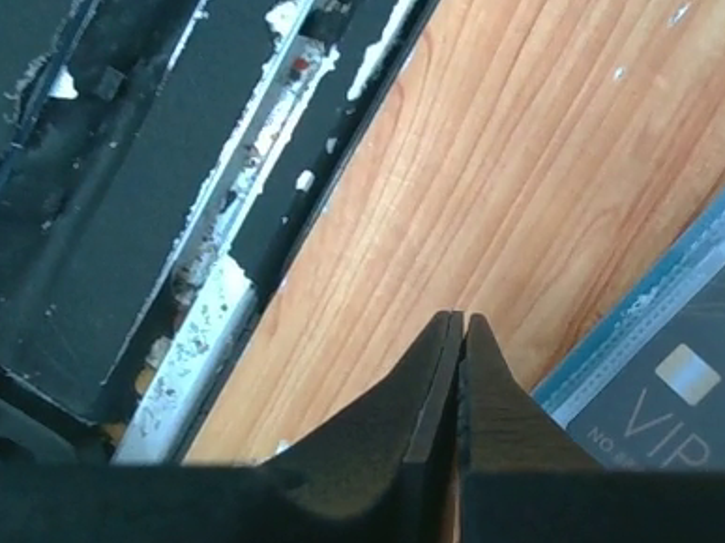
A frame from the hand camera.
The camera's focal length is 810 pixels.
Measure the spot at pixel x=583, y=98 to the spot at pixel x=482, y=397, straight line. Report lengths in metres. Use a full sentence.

Measured in 3D, the distance from the spot at pixel x=583, y=98 to the spot at pixel x=482, y=397 is 0.083 m.

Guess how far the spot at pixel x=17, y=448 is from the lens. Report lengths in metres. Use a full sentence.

From the lens, the spot at pixel x=17, y=448 is about 0.201 m away.

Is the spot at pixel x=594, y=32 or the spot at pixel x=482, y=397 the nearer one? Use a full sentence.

Looking at the spot at pixel x=594, y=32 and the spot at pixel x=482, y=397, what sits nearer the lens is the spot at pixel x=482, y=397.

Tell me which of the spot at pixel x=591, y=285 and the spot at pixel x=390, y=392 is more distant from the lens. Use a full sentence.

Given the spot at pixel x=591, y=285 and the spot at pixel x=390, y=392, the farther one from the lens is the spot at pixel x=591, y=285.

